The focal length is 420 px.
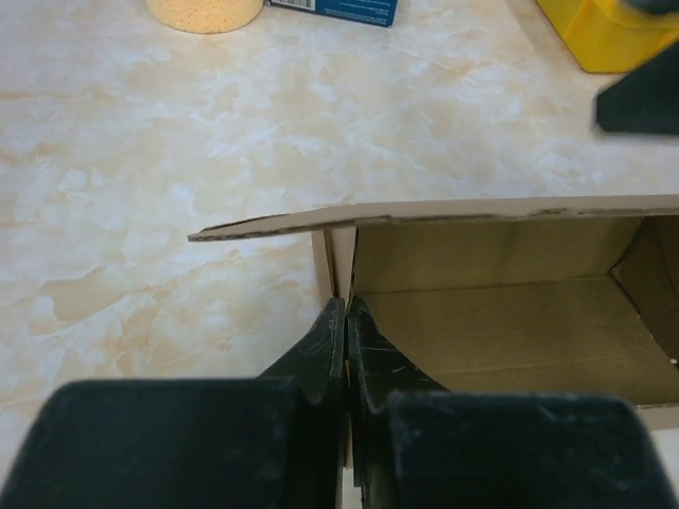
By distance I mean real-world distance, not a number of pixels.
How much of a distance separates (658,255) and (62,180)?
1.096ft

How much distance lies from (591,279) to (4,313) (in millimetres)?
314

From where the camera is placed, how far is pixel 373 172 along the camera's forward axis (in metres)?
0.276

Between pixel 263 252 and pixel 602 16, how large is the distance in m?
0.325

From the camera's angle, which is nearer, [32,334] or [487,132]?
[32,334]

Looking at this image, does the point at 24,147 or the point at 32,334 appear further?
the point at 24,147

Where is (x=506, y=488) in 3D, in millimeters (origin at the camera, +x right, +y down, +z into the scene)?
(11, 16, 29)

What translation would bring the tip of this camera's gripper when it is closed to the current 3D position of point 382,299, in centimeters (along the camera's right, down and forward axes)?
(1.9, 0.5, 7.6)

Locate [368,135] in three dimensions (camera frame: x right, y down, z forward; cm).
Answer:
(1.7, -8.5, 29.3)

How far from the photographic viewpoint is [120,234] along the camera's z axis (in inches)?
9.13

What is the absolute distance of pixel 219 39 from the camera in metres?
0.331

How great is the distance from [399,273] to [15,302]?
0.639 ft

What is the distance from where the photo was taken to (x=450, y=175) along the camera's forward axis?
282mm

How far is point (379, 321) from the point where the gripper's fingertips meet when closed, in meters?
0.075

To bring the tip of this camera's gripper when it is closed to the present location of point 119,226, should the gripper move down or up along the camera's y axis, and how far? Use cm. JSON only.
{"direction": "up", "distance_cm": 3.6}

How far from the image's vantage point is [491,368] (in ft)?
0.707

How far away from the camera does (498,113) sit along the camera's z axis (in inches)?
12.63

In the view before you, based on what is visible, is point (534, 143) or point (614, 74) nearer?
point (534, 143)

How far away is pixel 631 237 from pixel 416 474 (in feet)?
0.782

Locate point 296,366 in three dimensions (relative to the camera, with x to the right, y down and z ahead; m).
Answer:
(-0.010, 0.023, 0.085)

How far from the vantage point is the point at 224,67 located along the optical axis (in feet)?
1.031

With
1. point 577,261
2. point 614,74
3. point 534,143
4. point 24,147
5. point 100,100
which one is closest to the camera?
point 577,261

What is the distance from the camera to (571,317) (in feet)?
0.751

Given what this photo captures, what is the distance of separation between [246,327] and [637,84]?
0.604 ft

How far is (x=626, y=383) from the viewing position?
0.214m

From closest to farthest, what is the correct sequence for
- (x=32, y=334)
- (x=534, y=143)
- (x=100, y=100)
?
(x=32, y=334), (x=100, y=100), (x=534, y=143)

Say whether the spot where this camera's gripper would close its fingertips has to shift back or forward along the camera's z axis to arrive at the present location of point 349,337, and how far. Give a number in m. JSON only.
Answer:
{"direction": "back", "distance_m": 0.044}
